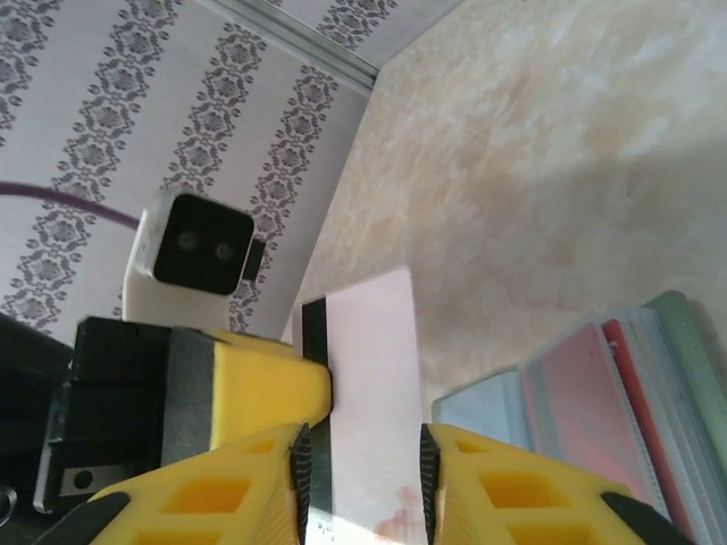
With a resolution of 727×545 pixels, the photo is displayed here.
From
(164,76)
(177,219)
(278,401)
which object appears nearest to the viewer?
(278,401)

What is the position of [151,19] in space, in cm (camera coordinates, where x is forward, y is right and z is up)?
(65.8, -31.6, 38.3)

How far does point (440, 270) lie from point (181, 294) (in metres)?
0.204

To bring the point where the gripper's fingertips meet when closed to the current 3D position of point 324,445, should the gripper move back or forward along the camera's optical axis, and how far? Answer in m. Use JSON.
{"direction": "forward", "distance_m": 0.045}

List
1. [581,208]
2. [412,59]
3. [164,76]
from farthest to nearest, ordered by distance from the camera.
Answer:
[164,76], [412,59], [581,208]

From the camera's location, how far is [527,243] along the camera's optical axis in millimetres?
268

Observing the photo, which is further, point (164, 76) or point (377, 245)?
point (164, 76)

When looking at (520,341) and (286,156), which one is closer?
(520,341)

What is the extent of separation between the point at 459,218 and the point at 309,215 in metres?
0.463

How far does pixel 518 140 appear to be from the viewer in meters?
0.312

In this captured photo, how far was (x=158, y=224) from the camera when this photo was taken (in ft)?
0.613

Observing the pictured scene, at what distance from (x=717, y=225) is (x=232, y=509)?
0.201 metres

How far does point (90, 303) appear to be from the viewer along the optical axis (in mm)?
660

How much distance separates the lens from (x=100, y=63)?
0.639 m

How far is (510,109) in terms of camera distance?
0.333m

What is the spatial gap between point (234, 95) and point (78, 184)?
26.8 cm

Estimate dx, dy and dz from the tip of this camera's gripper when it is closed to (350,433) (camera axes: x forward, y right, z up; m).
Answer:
(0.037, -0.005, -0.010)

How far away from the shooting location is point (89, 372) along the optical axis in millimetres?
159

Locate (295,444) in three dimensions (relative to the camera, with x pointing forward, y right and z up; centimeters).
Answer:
(8.6, -1.3, -3.2)

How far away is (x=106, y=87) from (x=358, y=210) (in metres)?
0.424

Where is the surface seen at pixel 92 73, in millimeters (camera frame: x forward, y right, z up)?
(636, -390, 294)

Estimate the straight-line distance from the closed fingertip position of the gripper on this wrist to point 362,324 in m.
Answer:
0.047

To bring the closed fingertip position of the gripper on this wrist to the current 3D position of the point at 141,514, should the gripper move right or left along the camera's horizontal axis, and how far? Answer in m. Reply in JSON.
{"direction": "left", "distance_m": 0.030}

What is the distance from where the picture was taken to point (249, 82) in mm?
718

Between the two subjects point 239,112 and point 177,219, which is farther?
point 239,112

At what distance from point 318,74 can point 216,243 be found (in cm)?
64.8

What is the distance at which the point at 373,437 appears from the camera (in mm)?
124
